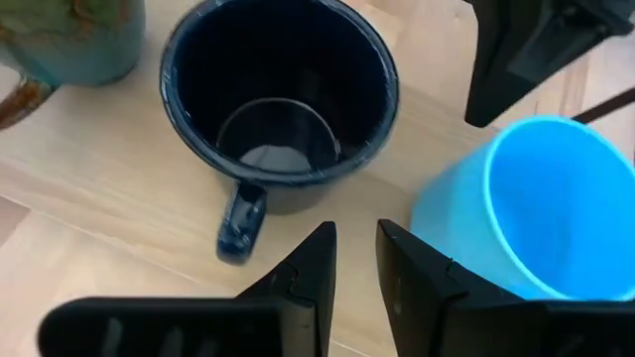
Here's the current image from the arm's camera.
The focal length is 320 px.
Query: Checking alignment with the blue mug at <525, 207>: does the arm go left or right?
a) right b) left
Result: a
Query: What is the remaining forward travel for the fingers to reach the blue mug at <525, 207>?
a) 10.3 centimeters b) 18.7 centimeters
Result: a
